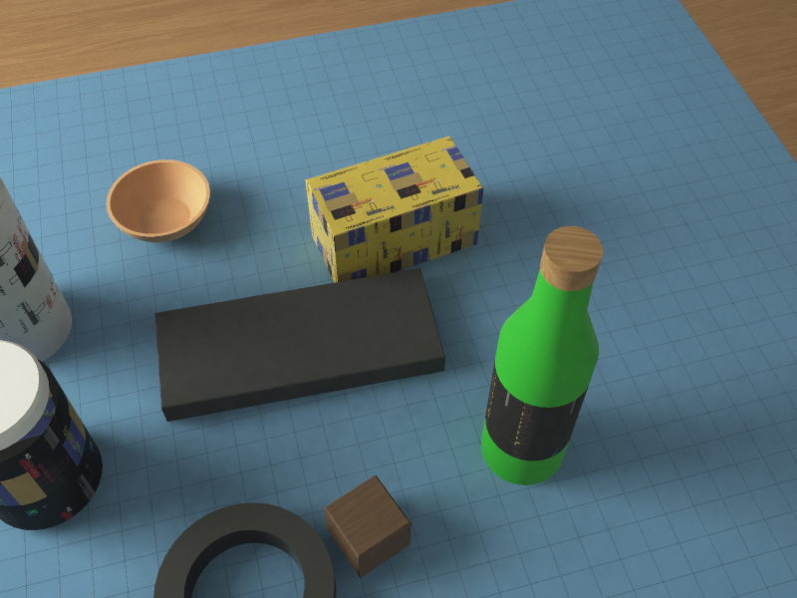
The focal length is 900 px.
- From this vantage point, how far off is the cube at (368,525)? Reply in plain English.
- The cube at (368,525) lies at roughly 57.4 centimetres from the camera.
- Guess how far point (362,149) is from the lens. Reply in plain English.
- Point (362,149) appears at a camera distance of 82.3 centimetres.
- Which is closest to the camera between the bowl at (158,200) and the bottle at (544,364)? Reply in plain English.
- Of the two, the bowl at (158,200) and the bottle at (544,364), the one nearest the camera is the bottle.
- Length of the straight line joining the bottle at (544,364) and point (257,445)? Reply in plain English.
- The bottle at (544,364) and point (257,445) are 24.2 centimetres apart.
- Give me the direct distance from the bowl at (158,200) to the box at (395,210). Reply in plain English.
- Between the bowl at (158,200) and the box at (395,210), the distance is 22.7 centimetres.
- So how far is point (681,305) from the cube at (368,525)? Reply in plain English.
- The direct distance between point (681,305) and the cube at (368,525) works out to 32.1 centimetres.
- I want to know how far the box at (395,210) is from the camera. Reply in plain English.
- The camera's distance to the box at (395,210) comes out to 68.7 centimetres.
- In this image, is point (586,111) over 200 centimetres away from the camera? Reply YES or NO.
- NO
